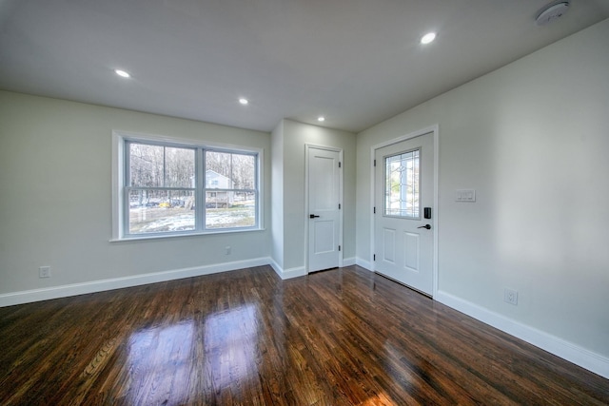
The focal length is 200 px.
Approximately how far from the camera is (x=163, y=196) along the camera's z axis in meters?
3.12

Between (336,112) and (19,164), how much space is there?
4.01 meters

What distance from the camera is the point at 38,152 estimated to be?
2.40m

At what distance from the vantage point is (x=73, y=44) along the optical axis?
1.64 m

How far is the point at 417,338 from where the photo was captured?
5.87 feet

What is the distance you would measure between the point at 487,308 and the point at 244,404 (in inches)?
94.1

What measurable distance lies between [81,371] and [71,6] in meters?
2.57

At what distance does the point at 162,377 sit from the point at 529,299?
3.07m

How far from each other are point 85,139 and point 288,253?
3.17 meters

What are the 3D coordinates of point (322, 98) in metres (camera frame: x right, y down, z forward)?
(0.22, -1.32, 2.47)

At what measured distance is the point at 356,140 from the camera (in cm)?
371

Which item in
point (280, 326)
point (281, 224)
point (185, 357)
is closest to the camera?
point (185, 357)

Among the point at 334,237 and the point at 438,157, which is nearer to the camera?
the point at 438,157

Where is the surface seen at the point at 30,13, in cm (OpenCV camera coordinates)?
(-192, -133, 137)

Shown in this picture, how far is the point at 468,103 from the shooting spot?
2131mm

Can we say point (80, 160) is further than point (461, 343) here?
Yes

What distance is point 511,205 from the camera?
1.85m

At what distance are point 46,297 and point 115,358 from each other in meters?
1.93

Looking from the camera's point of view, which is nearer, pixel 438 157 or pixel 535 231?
pixel 535 231

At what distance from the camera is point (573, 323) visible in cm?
154

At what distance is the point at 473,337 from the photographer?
180 cm

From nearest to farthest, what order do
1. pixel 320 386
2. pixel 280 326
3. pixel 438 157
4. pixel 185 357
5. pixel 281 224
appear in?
pixel 320 386 → pixel 185 357 → pixel 280 326 → pixel 438 157 → pixel 281 224

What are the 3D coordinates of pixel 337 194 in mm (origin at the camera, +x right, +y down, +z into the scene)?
(598, -156, 3561)
